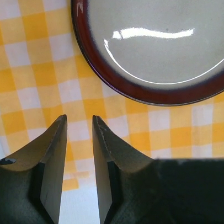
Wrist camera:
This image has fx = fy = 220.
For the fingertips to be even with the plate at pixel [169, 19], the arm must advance 4.6 inches.
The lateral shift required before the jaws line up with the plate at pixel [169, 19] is 3.6 inches to the right.
